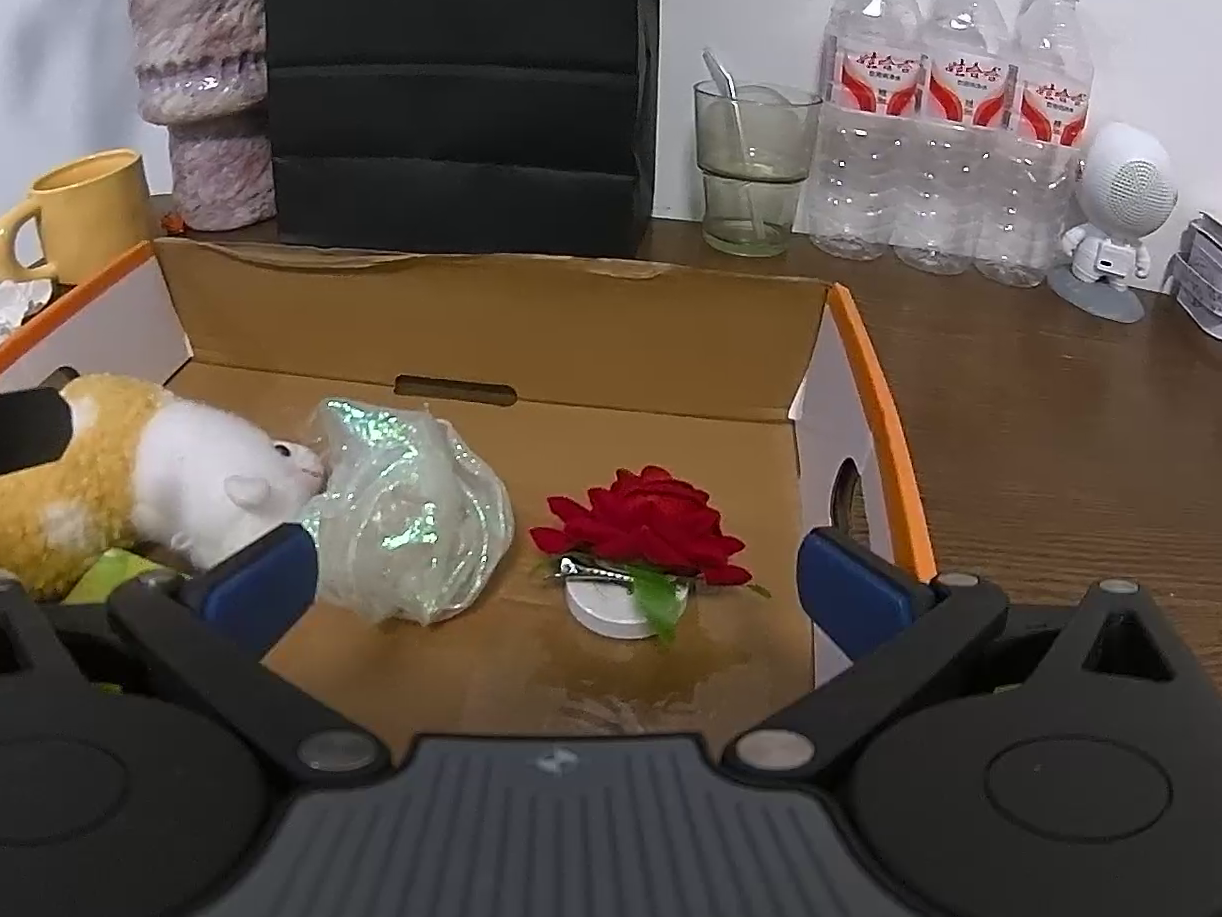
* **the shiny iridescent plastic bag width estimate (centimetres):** 6.5
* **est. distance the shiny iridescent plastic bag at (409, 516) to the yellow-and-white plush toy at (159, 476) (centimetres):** 9.6
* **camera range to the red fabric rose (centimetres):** 21.0
